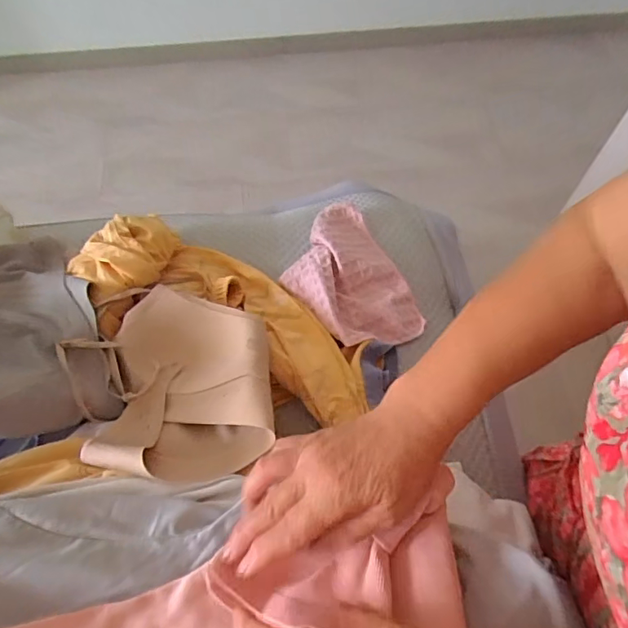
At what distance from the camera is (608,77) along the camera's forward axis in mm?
1581

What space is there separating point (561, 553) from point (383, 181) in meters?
1.22

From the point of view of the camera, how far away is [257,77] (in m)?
1.58

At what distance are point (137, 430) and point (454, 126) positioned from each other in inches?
56.52

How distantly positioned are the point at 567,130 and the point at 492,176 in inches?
11.57

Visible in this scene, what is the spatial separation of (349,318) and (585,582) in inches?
12.60

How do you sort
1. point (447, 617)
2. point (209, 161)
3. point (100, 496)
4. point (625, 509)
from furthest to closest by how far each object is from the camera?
point (209, 161) → point (100, 496) → point (447, 617) → point (625, 509)

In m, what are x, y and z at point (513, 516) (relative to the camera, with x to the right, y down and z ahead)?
(0.174, 0.177, 0.436)

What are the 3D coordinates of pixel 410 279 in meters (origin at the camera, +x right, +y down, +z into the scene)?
(0.117, -0.042, 0.606)

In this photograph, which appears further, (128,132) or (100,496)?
(128,132)

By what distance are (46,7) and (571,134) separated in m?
1.60

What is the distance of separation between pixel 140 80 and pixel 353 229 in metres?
1.31

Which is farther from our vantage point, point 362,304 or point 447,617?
point 362,304

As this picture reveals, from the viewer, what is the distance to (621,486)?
21.6 centimetres

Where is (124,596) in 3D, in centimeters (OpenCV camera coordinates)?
(-13.1, 19.6, 34.6)

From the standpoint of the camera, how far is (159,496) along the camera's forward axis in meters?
0.39

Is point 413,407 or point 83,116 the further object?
point 83,116

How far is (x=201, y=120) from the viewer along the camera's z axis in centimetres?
150.8

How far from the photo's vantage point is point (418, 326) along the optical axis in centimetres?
56.3

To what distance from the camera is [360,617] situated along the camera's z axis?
28.8 centimetres

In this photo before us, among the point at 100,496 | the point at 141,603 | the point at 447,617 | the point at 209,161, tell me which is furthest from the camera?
the point at 209,161

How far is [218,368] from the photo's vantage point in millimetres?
473

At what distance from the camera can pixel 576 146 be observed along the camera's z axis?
1.50 m
